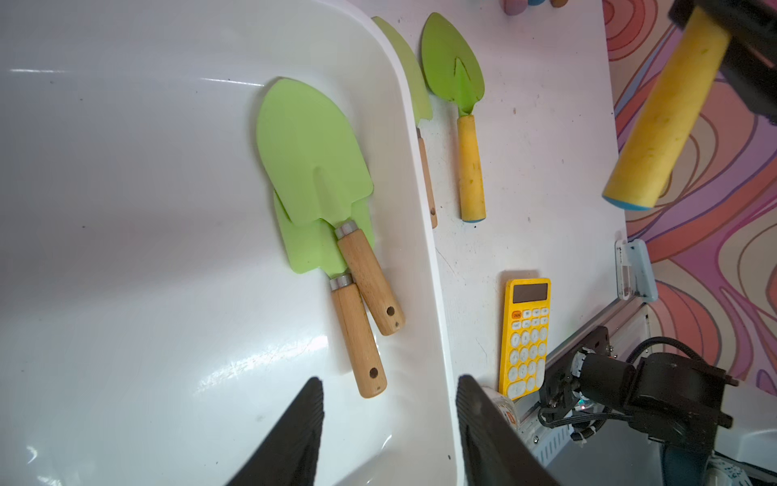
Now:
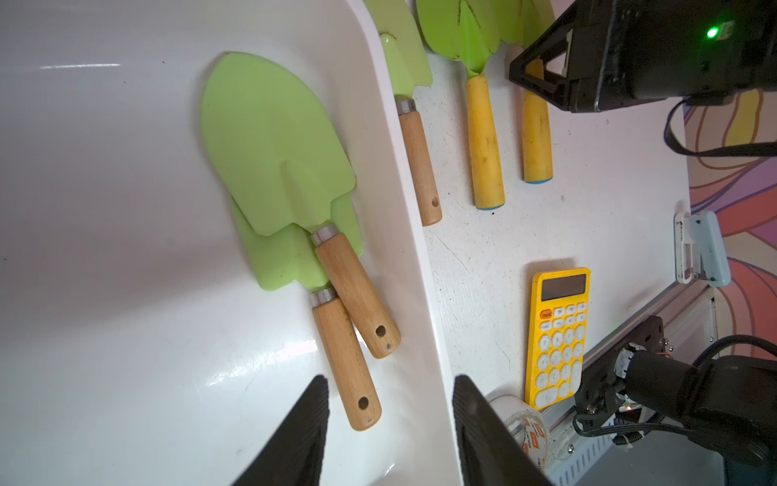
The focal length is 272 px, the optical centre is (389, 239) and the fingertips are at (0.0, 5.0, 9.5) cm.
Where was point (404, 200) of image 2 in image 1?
[418, 203]
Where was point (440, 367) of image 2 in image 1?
[441, 347]
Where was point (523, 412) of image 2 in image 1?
[498, 398]
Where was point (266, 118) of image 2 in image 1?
[307, 132]
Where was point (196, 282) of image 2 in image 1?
[239, 261]
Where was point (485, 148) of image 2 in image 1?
[471, 172]
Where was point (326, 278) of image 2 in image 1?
[345, 265]
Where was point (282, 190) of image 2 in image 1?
[315, 190]
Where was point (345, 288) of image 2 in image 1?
[363, 273]
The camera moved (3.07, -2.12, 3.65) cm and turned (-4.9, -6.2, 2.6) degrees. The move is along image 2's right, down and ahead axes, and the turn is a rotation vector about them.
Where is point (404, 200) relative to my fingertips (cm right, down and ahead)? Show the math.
Same point in image 1: (418, 203)
Lens distortion: small
Without the rotation = (418, 203) rotated by (4.9, 6.2, -2.6) degrees = (447, 176)
Parallax in x = 447 - 404 = 43 px
Pixels from centre = 447 - 389 = 58 px
Depth = (focal length × move right - pixels from centre × move ahead) / parallax = (272 × 3.07 - 58 × 3.65) / 43 = (835.04 - 211.7) / 43 = 623.34 / 43 = 14.5 cm
Right of the camera ≈ 0.8 cm
Down from the camera ≈ -1.9 cm
From the fingertips = (right, down, depth) - fingertips = (0.8, -1.9, 14.5) - (0.0, 5.0, 9.5) = (0.8, -6.9, 5.0) cm
Between the fingers? no
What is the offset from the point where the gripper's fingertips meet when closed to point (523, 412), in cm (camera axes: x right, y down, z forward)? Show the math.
Same point in image 1: (498, 398)
Lens distortion: small
Without the rotation = (498, 398) rotated by (4.9, 6.2, -2.6) degrees = (535, 370)
Parallax in y = 370 - 412 = -42 px
Pixels from centre = 370 - 239 = 131 px
Depth = (focal length × move down - pixels from centre × move ahead) / parallax = (272 × (-2.12) - 131 × 3.65) / (-42) = (-576.64 - 478.15) / (-42) = -1054.79 / (-42) = 25.1 cm
Right of the camera ≈ 12.5 cm
Down from the camera ≈ 15.0 cm
From the fingertips = (right, down, depth) - fingertips = (12.5, 15.0, 25.1) - (0.0, 5.0, 9.5) = (12.5, 10.0, 15.6) cm
Between the fingers? no
